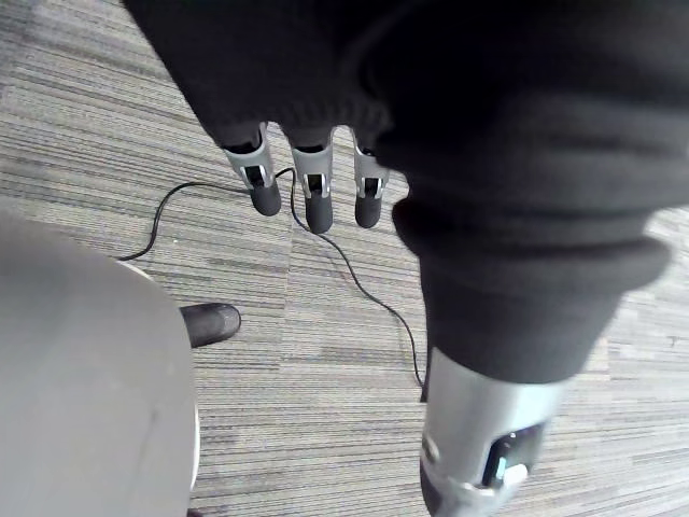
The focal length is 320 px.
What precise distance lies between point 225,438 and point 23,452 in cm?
50.1

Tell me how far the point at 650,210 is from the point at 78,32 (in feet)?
2.803

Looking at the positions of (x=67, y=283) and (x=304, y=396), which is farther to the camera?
(x=304, y=396)

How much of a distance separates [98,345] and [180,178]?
1.770 feet

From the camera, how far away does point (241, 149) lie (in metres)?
0.125

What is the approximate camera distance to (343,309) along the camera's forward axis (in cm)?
63.7

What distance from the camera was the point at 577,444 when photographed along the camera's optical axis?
0.840 m

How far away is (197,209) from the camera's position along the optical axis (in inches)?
22.01

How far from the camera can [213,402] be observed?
52.9 cm

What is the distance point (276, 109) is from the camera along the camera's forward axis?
0.084 meters

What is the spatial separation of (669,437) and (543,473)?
2.010ft

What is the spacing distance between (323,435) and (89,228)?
0.531 m

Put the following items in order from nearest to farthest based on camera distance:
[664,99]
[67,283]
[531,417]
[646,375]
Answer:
[664,99], [531,417], [67,283], [646,375]

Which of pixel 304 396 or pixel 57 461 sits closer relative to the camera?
pixel 57 461

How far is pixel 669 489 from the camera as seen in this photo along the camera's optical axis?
0.993m

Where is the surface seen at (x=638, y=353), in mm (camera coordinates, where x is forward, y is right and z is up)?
(1012, 894, -259)

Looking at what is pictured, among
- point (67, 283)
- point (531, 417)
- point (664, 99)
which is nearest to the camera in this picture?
point (664, 99)

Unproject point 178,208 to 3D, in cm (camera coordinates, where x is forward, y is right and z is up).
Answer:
(54.8, -29.6, 10.5)

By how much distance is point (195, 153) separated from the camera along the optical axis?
609 mm

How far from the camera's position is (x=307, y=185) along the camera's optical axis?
0.166 metres

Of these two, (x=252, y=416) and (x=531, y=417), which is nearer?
(x=531, y=417)

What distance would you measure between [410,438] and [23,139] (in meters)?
0.872

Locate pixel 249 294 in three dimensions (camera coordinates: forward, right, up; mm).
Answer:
(573, -184, -42)
